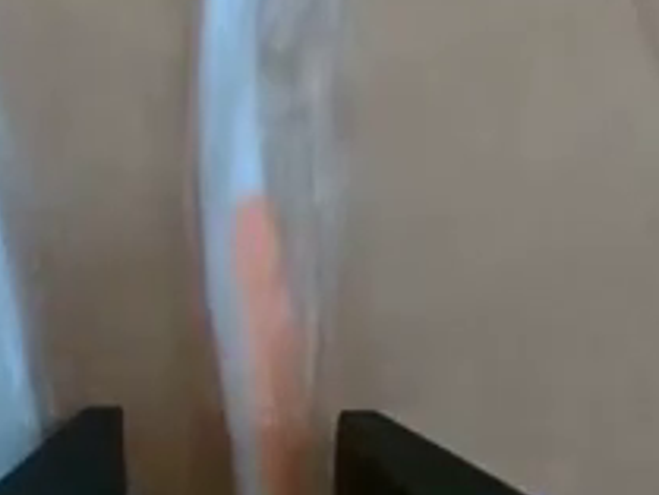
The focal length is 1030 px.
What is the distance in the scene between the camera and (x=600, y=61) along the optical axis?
0.13 metres

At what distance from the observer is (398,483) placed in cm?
8.8

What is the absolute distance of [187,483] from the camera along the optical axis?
0.363 ft

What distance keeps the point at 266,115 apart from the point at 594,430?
5.3 centimetres

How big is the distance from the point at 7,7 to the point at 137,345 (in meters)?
0.04

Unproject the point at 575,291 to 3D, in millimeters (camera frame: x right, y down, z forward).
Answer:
(27, 5, 126)

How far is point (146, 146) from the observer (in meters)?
0.11

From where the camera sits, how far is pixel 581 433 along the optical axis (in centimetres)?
12.5

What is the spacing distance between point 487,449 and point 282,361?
0.085 feet

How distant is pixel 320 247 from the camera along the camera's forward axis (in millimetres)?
116

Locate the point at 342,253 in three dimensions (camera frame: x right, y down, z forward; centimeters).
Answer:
(0.1, 0.1, 11.7)

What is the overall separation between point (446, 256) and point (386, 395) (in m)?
0.02

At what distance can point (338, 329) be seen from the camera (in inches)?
4.58

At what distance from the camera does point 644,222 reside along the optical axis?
0.424ft

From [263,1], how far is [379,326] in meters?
0.04

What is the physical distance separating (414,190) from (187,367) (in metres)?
0.03

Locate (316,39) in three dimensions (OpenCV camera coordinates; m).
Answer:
(-0.002, -0.023, 0.117)

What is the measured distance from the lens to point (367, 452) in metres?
0.10
